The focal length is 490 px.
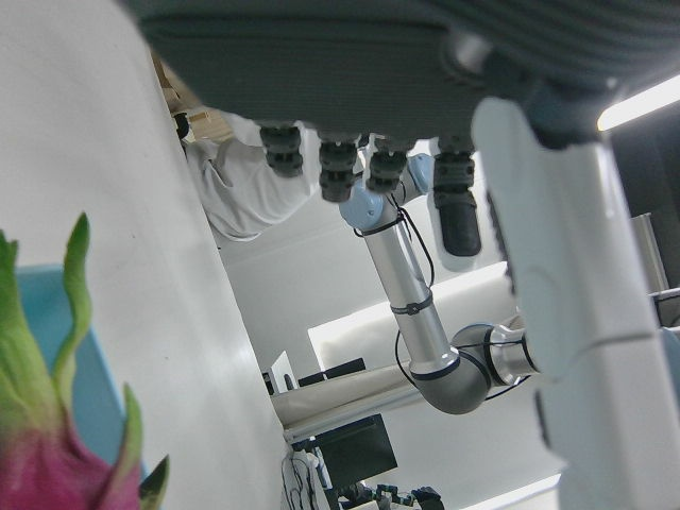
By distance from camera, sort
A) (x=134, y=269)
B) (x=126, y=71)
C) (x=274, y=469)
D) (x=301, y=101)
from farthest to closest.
(x=274, y=469)
(x=126, y=71)
(x=134, y=269)
(x=301, y=101)

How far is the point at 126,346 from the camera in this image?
1.893ft

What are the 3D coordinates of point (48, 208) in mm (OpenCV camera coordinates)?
(-302, -45, 506)

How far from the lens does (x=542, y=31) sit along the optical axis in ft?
0.21

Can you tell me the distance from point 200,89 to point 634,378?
0.291 feet

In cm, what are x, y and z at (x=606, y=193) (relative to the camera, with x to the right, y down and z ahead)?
(4.0, -0.9, 7.5)

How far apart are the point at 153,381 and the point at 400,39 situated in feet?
2.06

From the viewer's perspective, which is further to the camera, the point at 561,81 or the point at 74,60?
the point at 74,60

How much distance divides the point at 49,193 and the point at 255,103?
1.691 ft

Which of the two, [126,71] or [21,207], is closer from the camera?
[21,207]

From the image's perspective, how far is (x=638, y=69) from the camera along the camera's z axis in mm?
67

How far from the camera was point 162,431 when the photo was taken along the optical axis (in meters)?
0.59

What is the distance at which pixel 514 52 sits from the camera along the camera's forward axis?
6.7 centimetres

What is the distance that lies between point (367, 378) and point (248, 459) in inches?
18.56

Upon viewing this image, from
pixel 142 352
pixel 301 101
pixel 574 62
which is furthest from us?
pixel 142 352

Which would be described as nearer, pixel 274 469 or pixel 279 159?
pixel 279 159

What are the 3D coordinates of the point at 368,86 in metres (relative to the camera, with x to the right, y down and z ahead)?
(0.005, -0.030, 0.088)

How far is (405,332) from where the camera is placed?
91.0 cm

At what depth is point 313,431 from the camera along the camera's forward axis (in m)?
1.33

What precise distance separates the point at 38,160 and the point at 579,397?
0.58m

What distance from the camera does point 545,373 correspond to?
0.272 ft

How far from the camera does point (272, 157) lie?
0.20 m
